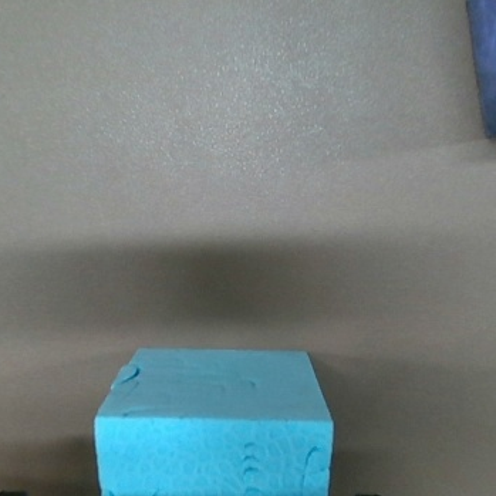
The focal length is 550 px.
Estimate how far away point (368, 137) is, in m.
0.178
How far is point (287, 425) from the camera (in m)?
0.134
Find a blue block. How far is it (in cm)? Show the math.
Location: (215, 438)
Edges: (102, 485), (327, 489)
Apparent span = √((327 − 102)² + (489 − 485)²) = 225 px
Physical span ≈ 5.6 cm
Distance from the camera = focal length × physical span ÷ apparent span = 550 × 5.6 ÷ 225 = 13.7 cm
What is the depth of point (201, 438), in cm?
13.4
